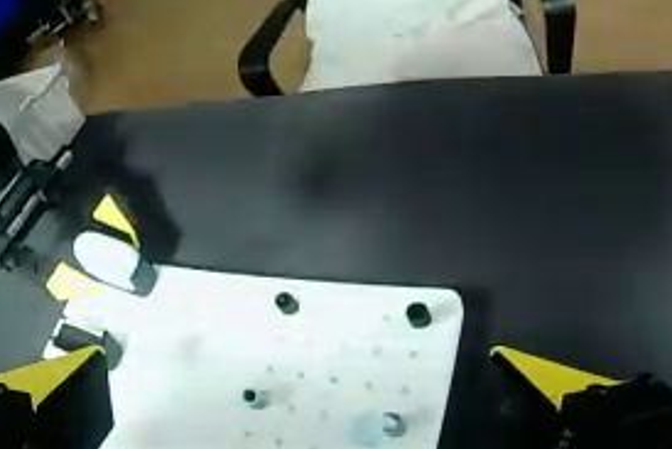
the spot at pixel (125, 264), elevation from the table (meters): 0.041
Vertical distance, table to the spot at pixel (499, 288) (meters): 0.000
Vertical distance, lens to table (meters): 0.259
